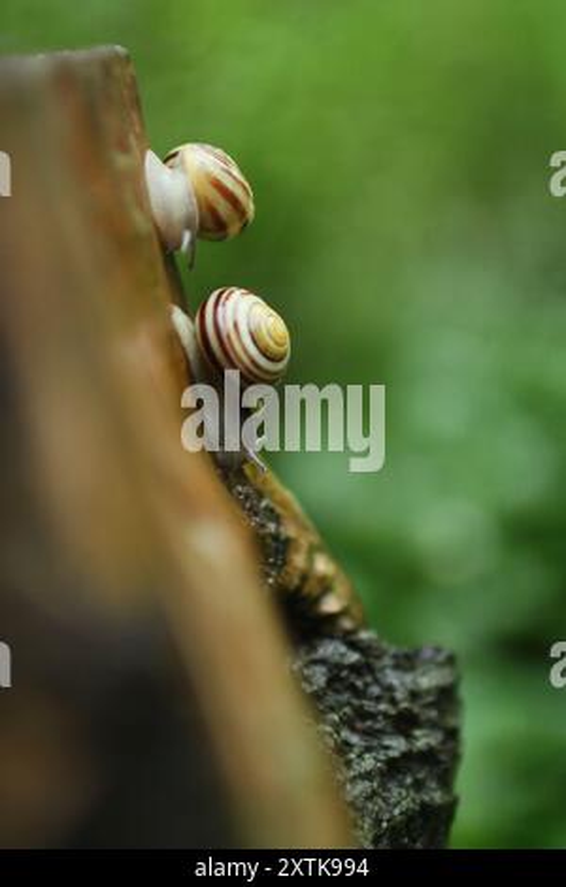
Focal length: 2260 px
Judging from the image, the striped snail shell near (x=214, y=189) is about 2.0 cm long.
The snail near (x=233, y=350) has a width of 2.0 cm.
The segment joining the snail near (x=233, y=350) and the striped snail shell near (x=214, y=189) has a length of 3.4 cm.
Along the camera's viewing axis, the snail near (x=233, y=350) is 44.1 cm out.
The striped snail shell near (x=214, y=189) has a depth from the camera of 45.1 cm.
